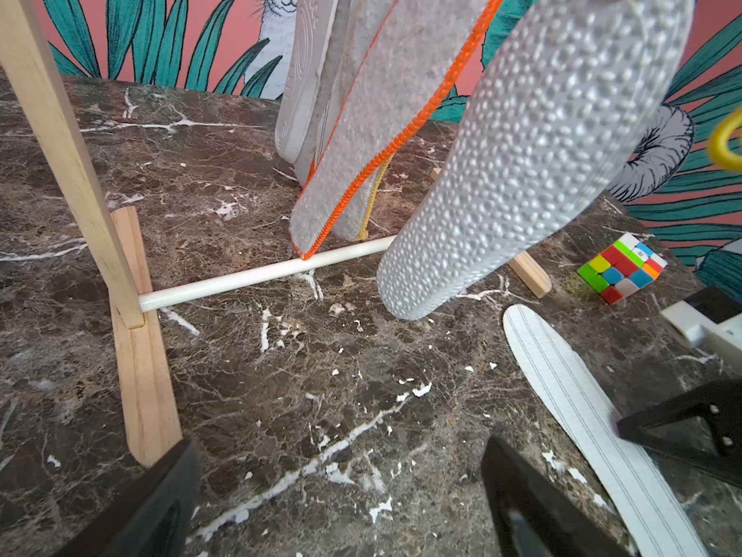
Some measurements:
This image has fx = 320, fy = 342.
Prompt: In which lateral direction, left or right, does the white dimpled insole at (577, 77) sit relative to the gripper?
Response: right

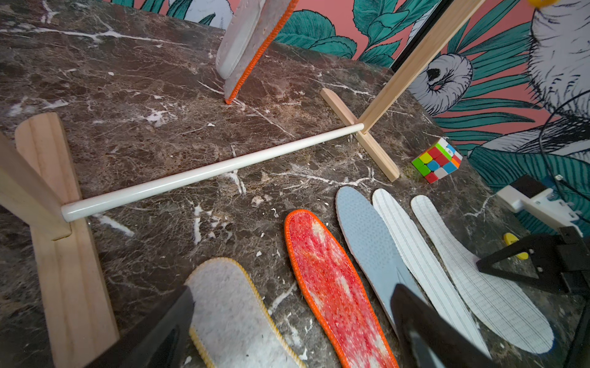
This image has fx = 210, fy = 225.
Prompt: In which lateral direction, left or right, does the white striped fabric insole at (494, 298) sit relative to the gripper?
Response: right

